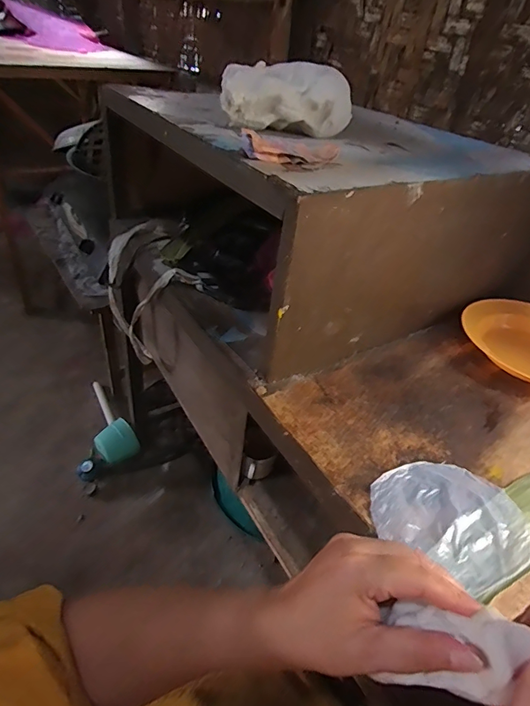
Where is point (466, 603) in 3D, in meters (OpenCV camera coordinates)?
(0.110, 0.137, 0.235)

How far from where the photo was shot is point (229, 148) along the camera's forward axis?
0.501 meters

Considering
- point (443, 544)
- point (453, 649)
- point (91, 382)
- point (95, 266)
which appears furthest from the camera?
point (91, 382)

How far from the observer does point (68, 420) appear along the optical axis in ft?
4.639

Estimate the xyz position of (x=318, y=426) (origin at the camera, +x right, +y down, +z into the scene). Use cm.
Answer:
(6.3, 8.6, 49.8)

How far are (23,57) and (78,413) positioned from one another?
131.1 centimetres

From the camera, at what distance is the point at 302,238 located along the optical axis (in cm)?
42.9

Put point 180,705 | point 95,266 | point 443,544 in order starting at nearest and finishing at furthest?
point 443,544
point 180,705
point 95,266

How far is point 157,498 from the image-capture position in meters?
1.233

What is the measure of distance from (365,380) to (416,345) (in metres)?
0.131

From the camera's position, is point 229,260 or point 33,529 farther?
point 33,529

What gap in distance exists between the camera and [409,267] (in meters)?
0.572

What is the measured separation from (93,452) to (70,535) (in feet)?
0.768

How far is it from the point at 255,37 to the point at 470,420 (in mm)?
1641

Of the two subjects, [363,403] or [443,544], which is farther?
[363,403]

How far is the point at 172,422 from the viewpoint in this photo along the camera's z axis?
1419 mm

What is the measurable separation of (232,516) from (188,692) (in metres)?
0.662

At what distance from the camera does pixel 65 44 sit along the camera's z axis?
6.585 ft

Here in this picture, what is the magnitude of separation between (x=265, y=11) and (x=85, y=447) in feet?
5.176

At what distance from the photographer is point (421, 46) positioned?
3.217 feet

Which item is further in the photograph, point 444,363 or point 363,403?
point 444,363

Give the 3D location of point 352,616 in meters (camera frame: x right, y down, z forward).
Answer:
(0.049, 0.146, 0.238)

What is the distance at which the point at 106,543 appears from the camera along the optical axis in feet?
3.711
